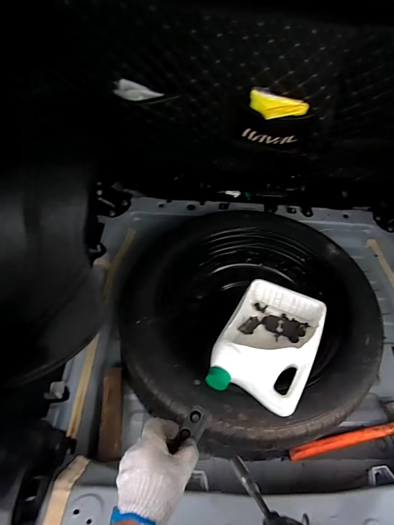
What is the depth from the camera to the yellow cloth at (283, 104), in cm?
77.8
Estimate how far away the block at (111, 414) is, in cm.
79.4
